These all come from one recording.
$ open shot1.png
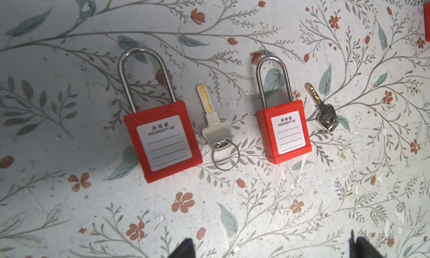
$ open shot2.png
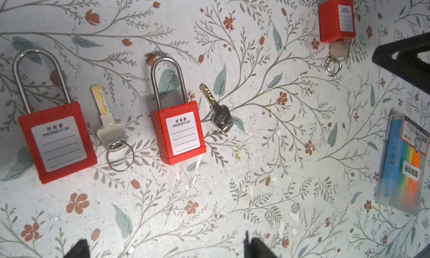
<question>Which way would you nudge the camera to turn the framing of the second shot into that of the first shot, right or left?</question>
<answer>left</answer>
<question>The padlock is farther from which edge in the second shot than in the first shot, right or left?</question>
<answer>right</answer>
